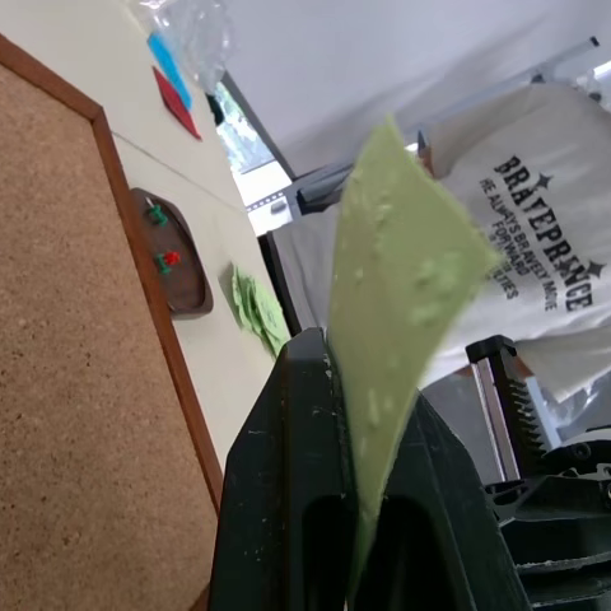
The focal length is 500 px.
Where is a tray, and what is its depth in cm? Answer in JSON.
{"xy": [186, 287], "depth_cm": 35.1}
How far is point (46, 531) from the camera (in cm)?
15.9
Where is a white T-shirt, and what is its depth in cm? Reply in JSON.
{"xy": [591, 285], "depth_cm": 77.7}
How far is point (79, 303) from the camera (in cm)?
21.9
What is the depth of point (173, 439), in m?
0.26
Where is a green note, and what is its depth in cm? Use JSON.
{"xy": [421, 267], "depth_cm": 6.7}
